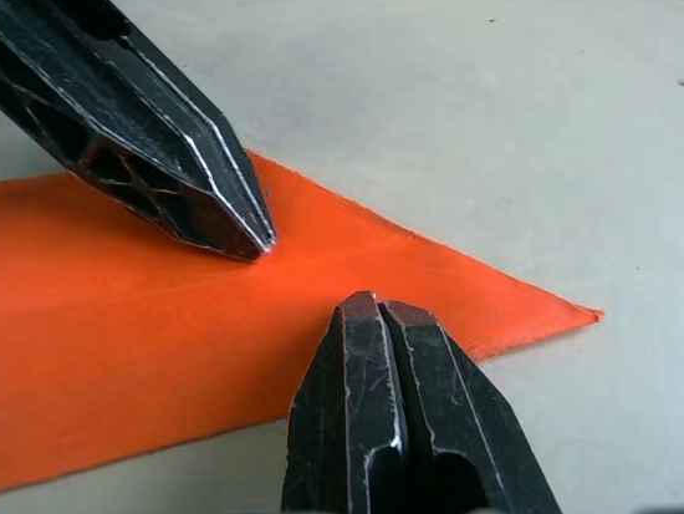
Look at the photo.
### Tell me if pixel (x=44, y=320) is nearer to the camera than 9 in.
yes

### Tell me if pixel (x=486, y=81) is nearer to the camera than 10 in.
yes

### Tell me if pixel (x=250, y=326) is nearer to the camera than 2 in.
no

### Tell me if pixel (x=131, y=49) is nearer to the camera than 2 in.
no

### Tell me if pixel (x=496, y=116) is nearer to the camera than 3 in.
no

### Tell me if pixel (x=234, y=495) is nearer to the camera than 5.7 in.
yes

